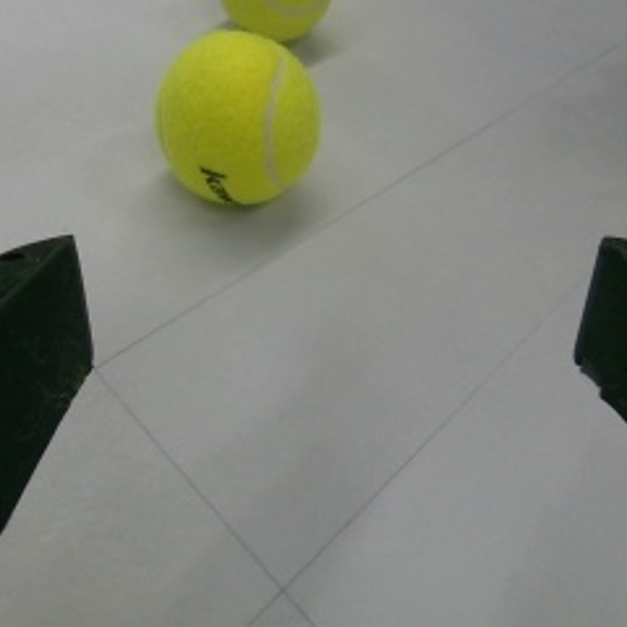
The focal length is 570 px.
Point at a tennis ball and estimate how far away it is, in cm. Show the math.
Location: (239, 111)
Endpoints: (155, 117), (317, 117)
Size in pixels = 317 − 155 = 162 px
True size ≈ 6.1 cm
Depth = focal length × true size ÷ size in pixels = 570 × 6.1 ÷ 162 = 21.5 cm
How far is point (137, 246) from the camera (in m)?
0.22
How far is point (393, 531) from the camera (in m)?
0.17
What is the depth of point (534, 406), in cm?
20.3
